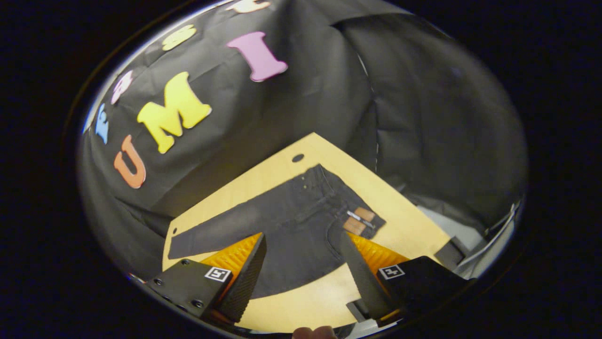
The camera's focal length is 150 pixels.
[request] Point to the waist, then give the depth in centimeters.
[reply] (350, 200), 30cm
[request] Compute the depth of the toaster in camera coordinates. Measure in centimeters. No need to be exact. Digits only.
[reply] Not in this picture
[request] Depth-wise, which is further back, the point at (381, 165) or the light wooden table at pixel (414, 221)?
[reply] point at (381, 165)
